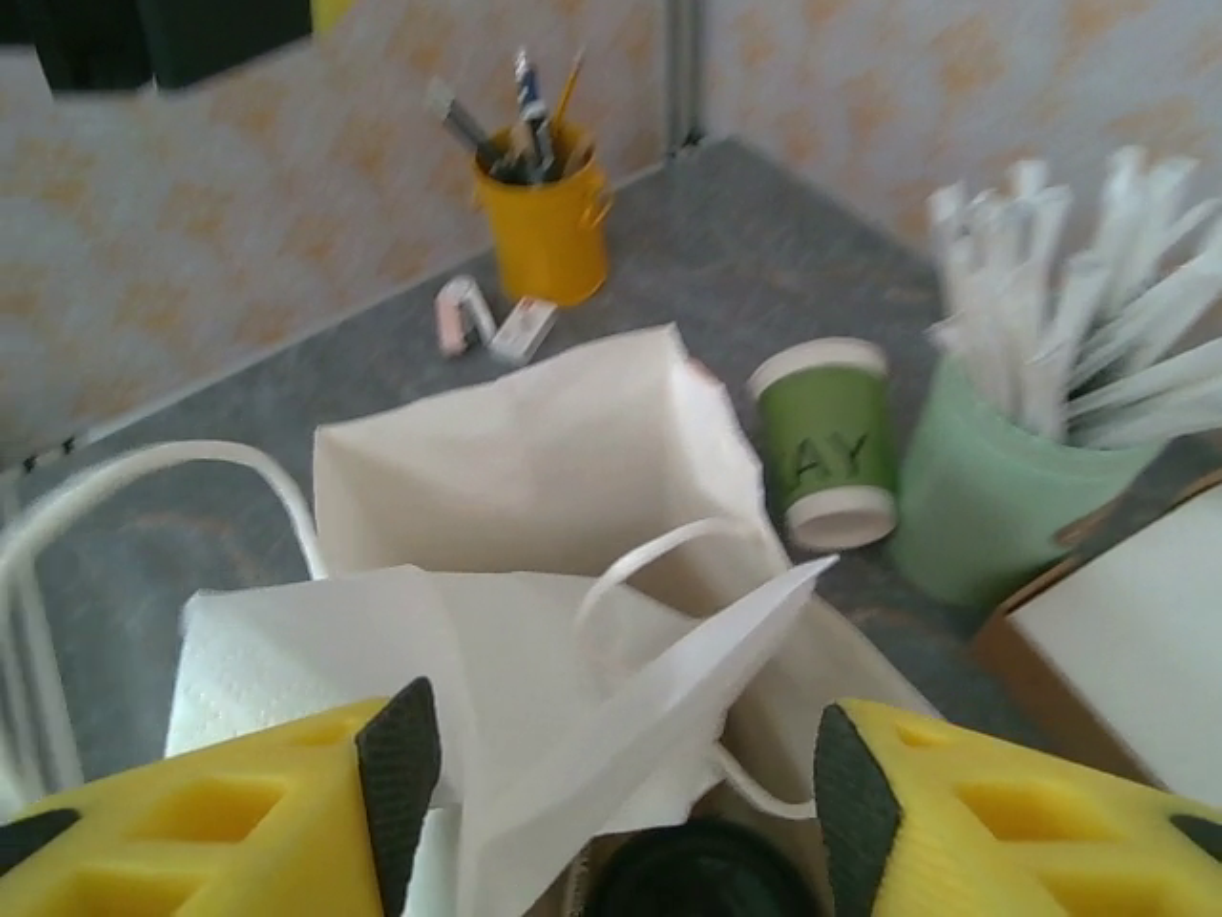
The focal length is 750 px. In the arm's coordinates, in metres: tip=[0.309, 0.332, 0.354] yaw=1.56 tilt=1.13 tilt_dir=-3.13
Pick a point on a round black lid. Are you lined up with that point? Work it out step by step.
Round black lid: at (697, 885)
Spot straight below the gripper: below the image
Gap right in the image ≈ 0.017 m
Gap up in the image ≈ 0.013 m
Image right, in the arm's axes = (cos(yaw), sin(yaw)) = (cos(1.56), sin(1.56)) = (0.011, 1.000)
Image up, in the arm's axes = (-sin(yaw), cos(yaw)) = (-1.000, 0.011)
Move = gap right * image right + gap up * image up = 0.017 * (0.011, 1.000) + 0.013 * (-1.000, 0.011) = (-0.013, 0.017) m
Target = tip + move = (0.309, 0.332) + (-0.013, 0.017) = (0.296, 0.349) m
Distance to move = sqrt((-0.013)^2 + 0.017^2) = 0.021 m
Lined up (within 0.02 m)? 0.021 >= 0.02, so no
